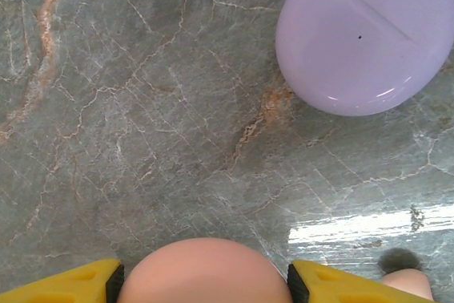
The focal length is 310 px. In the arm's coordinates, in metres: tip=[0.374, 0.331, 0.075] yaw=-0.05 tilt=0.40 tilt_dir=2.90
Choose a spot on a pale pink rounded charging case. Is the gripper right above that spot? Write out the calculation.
Pale pink rounded charging case: pixel (203, 298)
Where the gripper would land: (207, 273)
Offset right in the image ≈ 0.005 m
Offset up in the image ≈ 0.010 m (measured in the arm's xy plane; from this camera angle, the point appears below the landing spot)
Image right, in the arm's axes = (cos(yaw), sin(yaw)) = (cos(-0.05), sin(-0.05)) = (0.999, -0.050)
Image up, in the arm's axes = (-sin(yaw), cos(yaw)) = (0.050, 0.999)
Move = offset right × image right + offset up × image up = 0.005 × (0.999, -0.050) + 0.010 × (0.050, 0.999) = (0.005, 0.010) m
New position = tip + move = (0.374, 0.331) + (0.005, 0.010) = (0.379, 0.341) m
Distance to move = √(0.005² + 0.010²) = 0.011 m
Lined up (within 0.02 m)? 0.011 < 0.02, so yes
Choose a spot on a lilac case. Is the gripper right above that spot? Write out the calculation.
Lilac case: pixel (367, 38)
Where the gripper would land: (207, 273)
Offset right in the image ≈ 0.034 m
Offset up in the image ≈ 0.066 m
Image right, in the arm's axes = (cos(yaw), sin(yaw)) = (cos(-0.05), sin(-0.05)) = (0.999, -0.050)
Image up, in the arm's axes = (-sin(yaw), cos(yaw)) = (0.050, 0.999)
Move = offset right × image right + offset up × image up = 0.034 × (0.999, -0.050) + 0.066 × (0.050, 0.999) = (0.037, 0.064) m
New position = tip + move = (0.374, 0.331) + (0.037, 0.064) = (0.411, 0.395) m
Distance to move = √(0.037² + 0.064²) = 0.074 m
Lined up (within 0.02 m)? 0.074 ≥ 0.02, so no
